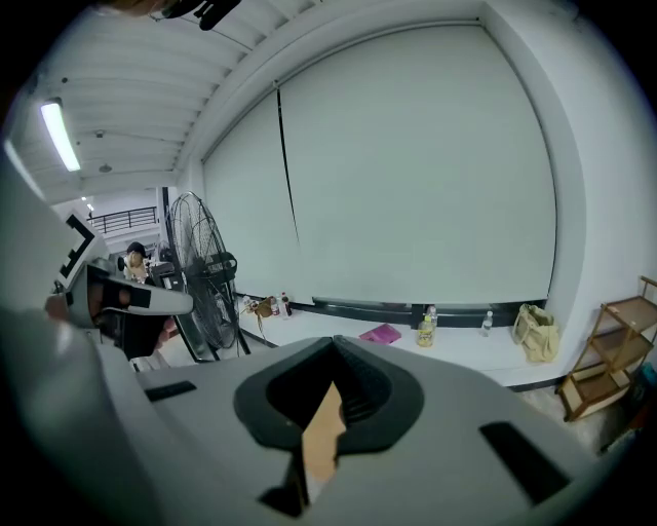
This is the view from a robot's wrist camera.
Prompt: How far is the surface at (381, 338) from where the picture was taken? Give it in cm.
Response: approx. 93.0 cm

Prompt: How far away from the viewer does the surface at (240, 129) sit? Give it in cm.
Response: approx. 125.4 cm

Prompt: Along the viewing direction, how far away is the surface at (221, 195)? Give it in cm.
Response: approx. 164.7 cm

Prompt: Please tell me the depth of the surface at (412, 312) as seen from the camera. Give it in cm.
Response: approx. 96.8 cm

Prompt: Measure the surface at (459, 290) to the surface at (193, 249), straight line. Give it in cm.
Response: approx. 143.4 cm

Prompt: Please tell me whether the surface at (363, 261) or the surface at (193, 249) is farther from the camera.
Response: the surface at (363, 261)

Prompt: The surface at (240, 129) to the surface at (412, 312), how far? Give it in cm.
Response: approx. 239.0 cm

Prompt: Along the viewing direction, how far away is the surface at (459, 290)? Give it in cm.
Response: approx. 73.4 cm

